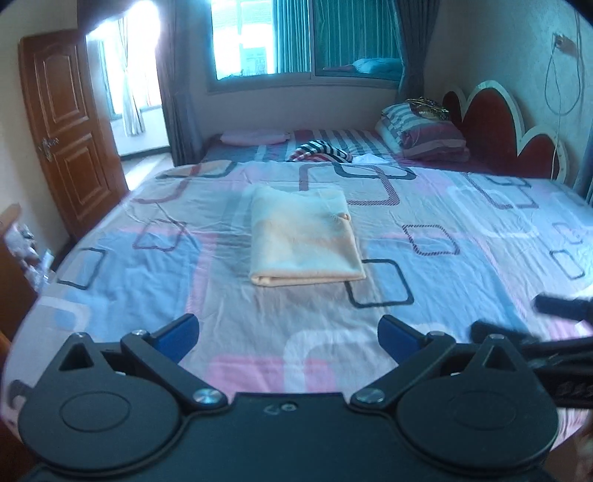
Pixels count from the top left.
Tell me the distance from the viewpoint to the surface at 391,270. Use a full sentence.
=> The range from the camera to the surface at 391,270 is 45.0 centimetres.
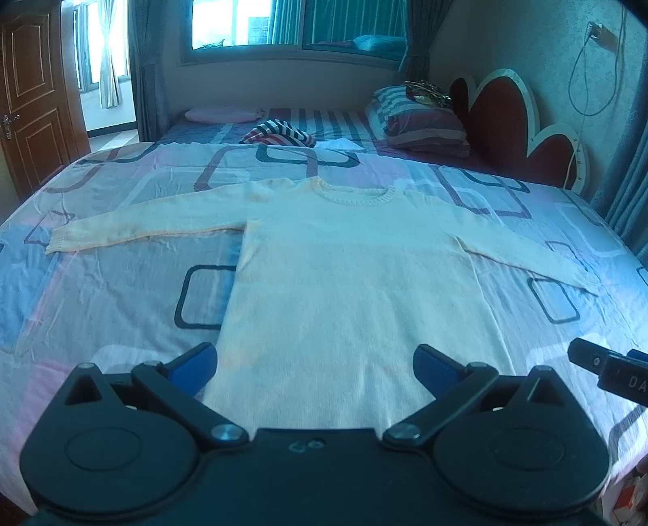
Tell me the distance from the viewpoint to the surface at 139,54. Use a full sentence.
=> The range from the camera to the surface at 139,54 is 139.8 centimetres.
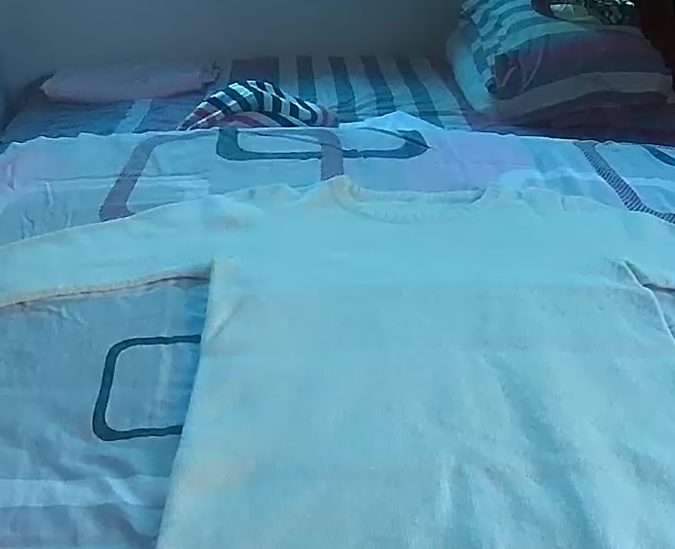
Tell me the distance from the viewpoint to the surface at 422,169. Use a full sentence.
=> The range from the camera to the surface at 422,169 is 81.5 centimetres.
